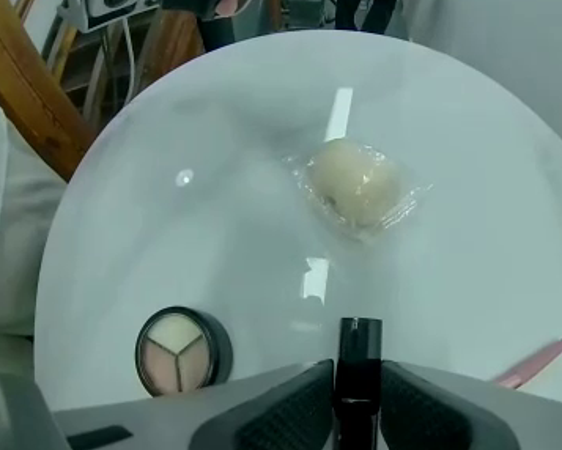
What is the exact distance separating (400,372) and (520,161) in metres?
0.213

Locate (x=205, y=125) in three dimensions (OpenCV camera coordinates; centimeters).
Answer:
(-6.8, -8.5, 20.8)

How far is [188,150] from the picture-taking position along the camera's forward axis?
0.642 feet

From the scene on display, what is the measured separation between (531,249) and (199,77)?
35.2 cm

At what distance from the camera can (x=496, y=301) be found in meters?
0.098

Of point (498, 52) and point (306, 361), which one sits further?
point (498, 52)

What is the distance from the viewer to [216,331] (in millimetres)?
117

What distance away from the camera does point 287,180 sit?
164mm

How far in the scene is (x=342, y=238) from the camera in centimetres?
13.7

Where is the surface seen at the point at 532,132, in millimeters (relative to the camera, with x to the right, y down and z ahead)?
(254, -111, 153)

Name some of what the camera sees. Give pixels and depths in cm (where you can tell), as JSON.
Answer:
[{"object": "smooth white round table", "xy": [487, 244], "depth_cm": 11.5}, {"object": "crinkled clear wrapper", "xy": [353, 184]}]

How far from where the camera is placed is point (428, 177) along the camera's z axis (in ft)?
0.482

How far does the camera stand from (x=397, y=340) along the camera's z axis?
10.4 centimetres

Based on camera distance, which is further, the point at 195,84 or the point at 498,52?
the point at 498,52

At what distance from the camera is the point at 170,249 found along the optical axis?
15.6 centimetres

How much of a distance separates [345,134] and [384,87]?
84 millimetres

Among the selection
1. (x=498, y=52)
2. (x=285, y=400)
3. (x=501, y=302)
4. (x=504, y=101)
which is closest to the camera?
(x=285, y=400)

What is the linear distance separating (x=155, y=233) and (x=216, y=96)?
5.62 inches
